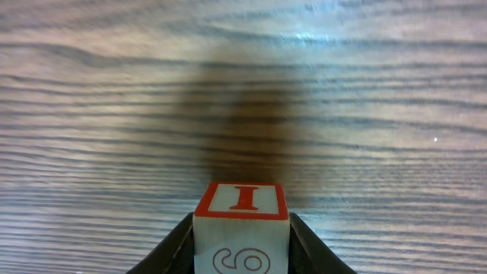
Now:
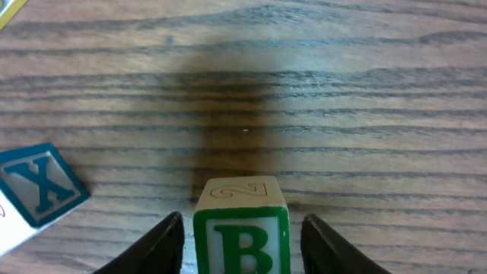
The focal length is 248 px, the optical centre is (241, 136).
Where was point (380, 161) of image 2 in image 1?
out of view
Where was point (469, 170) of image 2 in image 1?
out of view
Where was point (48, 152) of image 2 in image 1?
out of view
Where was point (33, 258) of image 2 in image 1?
[164, 33]
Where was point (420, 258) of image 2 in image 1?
out of view
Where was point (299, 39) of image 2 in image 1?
out of view
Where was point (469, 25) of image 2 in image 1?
out of view
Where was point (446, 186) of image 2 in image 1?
out of view
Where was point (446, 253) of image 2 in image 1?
out of view
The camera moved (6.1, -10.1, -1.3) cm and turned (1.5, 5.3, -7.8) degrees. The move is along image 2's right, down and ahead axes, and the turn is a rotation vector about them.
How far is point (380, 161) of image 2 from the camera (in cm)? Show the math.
Match in image 1: out of view, so can't triangulate
Depth ≈ 10.3 cm
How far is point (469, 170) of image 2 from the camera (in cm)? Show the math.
Match in image 1: out of view, so can't triangulate
Depth ≈ 10.3 cm
